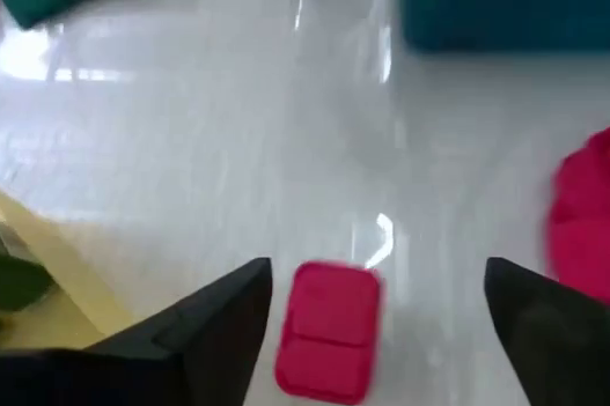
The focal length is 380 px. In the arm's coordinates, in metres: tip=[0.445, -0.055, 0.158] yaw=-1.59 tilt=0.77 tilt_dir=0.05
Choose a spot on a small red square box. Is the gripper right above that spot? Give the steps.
Small red square box: pixel (329, 330)
Where the gripper would land: (380, 319)
Offset right in the picture ~ -0.026 m
Offset up in the picture ~ -0.004 m
Picture right, in the arm's axes = (cos(yaw), sin(yaw)) = (cos(-1.59), sin(-1.59)) = (-0.019, -1.000)
Picture up, in the arm's axes = (-sin(yaw), cos(yaw)) = (1.000, -0.019)
Move = offset right * picture right + offset up * picture up = -0.026 * (-0.019, -1.000) + (-0.004) * (1.000, -0.019) = (-0.004, 0.026) m
New position = tip + move = (0.445, -0.055) + (-0.004, 0.026) = (0.441, -0.029) m
Length of the move = sqrt((-0.004)**2 + 0.026**2) = 0.026 m
Lined up (within 0.02 m)? 0.026 >= 0.02, so no
